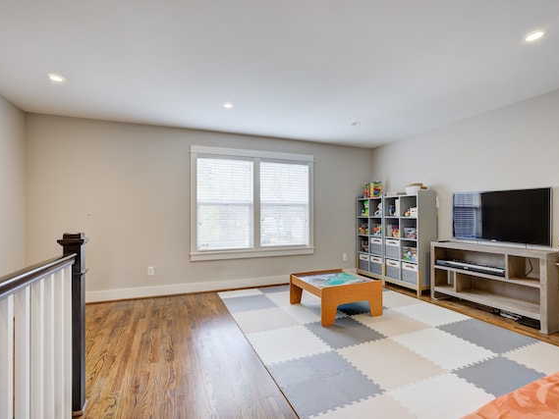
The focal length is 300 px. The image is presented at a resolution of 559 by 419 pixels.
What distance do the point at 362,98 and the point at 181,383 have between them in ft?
10.4

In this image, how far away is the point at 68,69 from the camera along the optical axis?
8.90 ft

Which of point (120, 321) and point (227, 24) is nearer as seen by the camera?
point (227, 24)

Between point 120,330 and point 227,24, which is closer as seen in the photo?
point 227,24

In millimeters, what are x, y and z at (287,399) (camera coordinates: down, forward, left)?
(1226, 1929, -54)

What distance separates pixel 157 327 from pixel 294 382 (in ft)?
5.75

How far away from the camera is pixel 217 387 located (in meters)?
2.10

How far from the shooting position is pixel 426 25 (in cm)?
202

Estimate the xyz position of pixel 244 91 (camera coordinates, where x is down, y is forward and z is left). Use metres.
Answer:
(-1.23, 3.14, 0.36)

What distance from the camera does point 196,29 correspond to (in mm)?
2133

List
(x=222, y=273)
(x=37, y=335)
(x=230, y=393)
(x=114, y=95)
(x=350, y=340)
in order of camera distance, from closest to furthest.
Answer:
(x=37, y=335) → (x=230, y=393) → (x=350, y=340) → (x=114, y=95) → (x=222, y=273)

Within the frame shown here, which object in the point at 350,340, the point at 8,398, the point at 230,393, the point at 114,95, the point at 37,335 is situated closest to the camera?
the point at 8,398

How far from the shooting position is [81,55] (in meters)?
2.48

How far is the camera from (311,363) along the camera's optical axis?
7.71ft

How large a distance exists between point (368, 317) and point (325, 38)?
2773mm

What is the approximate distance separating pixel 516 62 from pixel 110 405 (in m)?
3.98

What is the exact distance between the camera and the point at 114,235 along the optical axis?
13.6 feet

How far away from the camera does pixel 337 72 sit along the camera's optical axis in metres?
2.71

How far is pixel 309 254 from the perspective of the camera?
5168 mm

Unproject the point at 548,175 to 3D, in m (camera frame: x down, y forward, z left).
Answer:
(-0.36, 3.08, -2.85)

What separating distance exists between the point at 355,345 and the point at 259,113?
9.27 feet

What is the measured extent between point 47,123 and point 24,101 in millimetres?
465

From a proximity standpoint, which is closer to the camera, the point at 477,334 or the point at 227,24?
the point at 227,24
